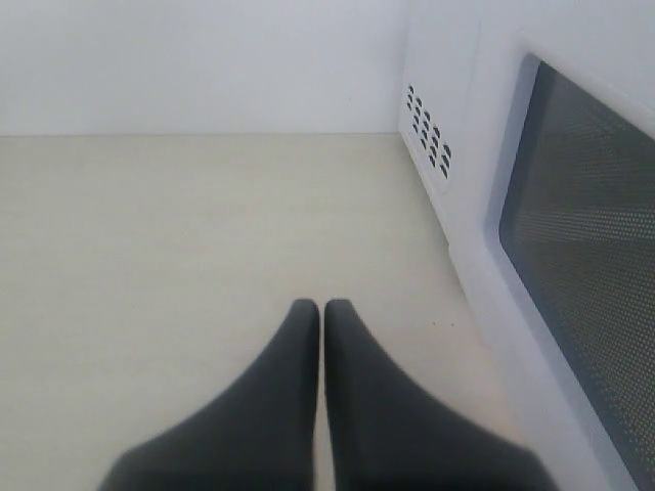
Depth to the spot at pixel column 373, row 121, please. 68.8 cm or so.
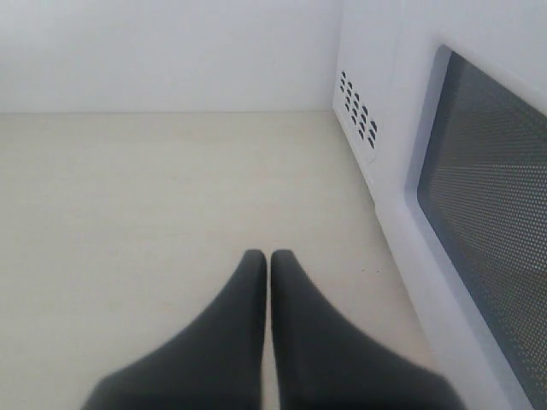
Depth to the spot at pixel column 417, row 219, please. 34.2 cm or so.
